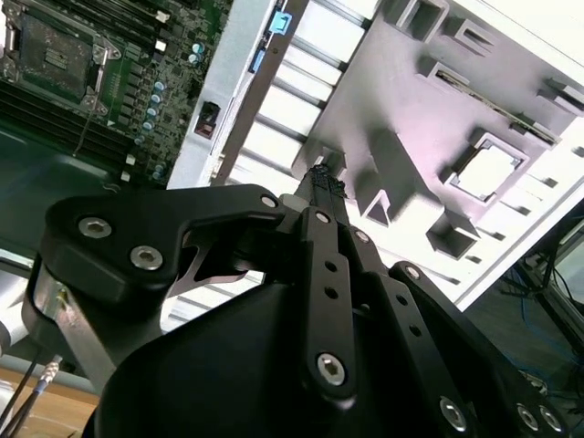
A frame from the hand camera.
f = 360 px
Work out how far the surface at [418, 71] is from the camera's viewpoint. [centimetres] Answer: 32.8
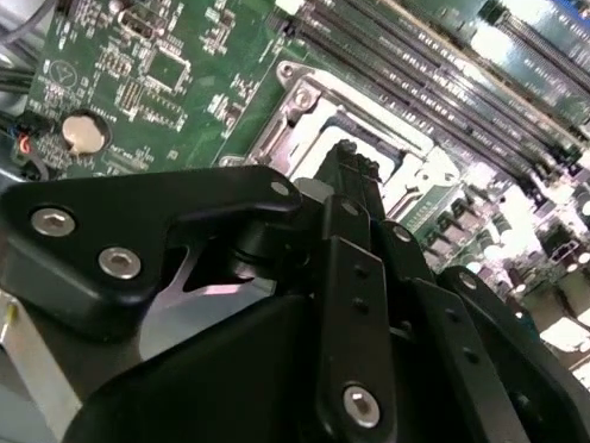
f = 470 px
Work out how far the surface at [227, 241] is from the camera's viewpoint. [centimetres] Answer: 10.7
